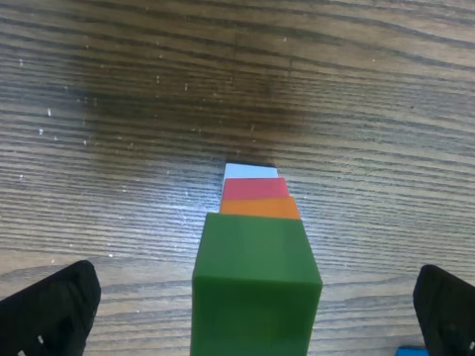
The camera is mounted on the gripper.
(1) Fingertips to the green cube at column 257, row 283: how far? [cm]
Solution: 2.3
